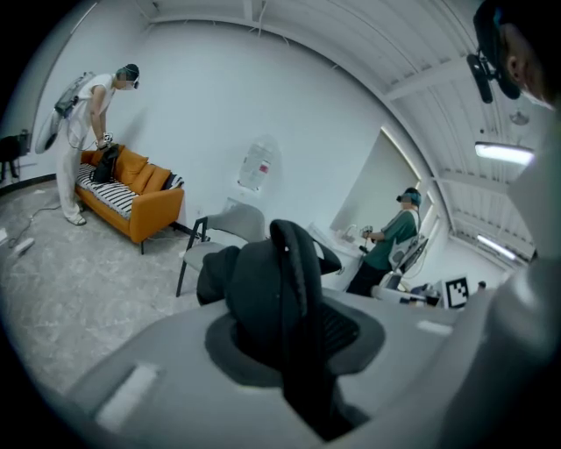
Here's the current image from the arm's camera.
the point at x=259, y=179 observed depth (feet): 3.8
the point at x=263, y=198 camera range (feet): 4.7
the point at x=356, y=231 depth (from camera) (feet): 5.7
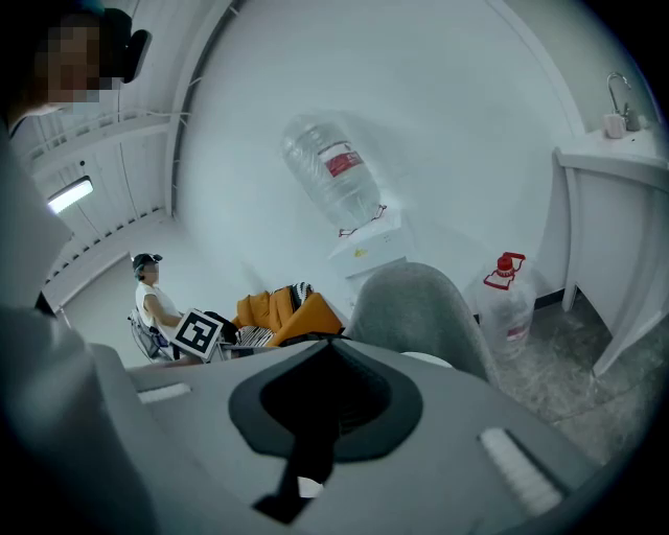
the point at x=259, y=230 observed depth (feet): 3.7
the point at x=401, y=201 camera range (feet): 2.1
the point at x=313, y=234 depth (from camera) (feet): 3.1
